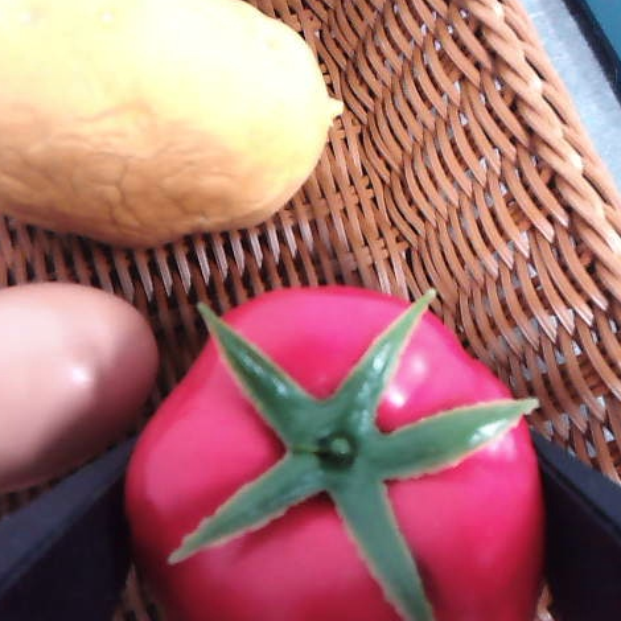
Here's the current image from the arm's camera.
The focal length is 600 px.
Q: Closer to the TCP: the yellow lemon-shaped fruit at pixel 122,106 or the tomato at pixel 333,464?
A: the tomato
